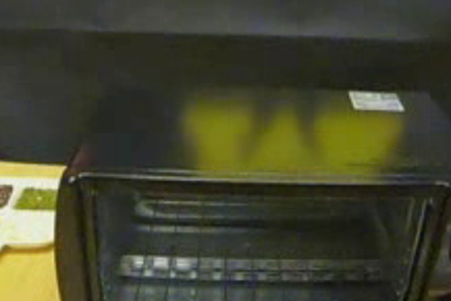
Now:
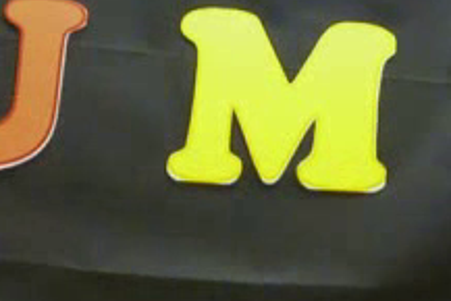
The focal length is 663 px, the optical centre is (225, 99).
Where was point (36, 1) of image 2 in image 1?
out of view
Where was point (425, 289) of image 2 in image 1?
out of view
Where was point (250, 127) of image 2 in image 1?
out of view
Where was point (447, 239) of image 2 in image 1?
out of view
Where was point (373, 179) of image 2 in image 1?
out of view
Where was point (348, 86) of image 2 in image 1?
out of view
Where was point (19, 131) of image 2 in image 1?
out of view
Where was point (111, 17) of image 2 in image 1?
out of view
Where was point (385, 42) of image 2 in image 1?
out of view
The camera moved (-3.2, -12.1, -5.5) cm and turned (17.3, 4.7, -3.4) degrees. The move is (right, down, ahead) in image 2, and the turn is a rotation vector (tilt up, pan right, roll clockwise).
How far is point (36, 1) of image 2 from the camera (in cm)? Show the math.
Same point in image 1: out of view, so can't triangulate
Depth ≈ 89.6 cm
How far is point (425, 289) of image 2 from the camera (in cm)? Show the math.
Same point in image 1: out of view, so can't triangulate
Depth ≈ 93.7 cm
